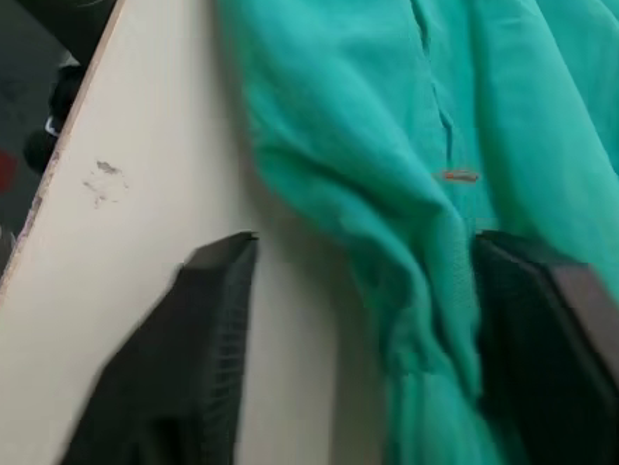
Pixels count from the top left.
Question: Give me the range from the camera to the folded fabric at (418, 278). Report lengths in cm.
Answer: 8.5 centimeters

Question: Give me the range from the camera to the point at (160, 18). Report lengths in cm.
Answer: 12.5 centimeters

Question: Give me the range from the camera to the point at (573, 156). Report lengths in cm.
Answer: 9.7 centimeters

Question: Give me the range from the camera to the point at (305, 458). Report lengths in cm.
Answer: 9.9 centimeters

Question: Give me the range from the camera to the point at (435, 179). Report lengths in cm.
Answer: 9.9 centimeters

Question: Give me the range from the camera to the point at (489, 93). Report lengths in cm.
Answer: 10.6 centimeters

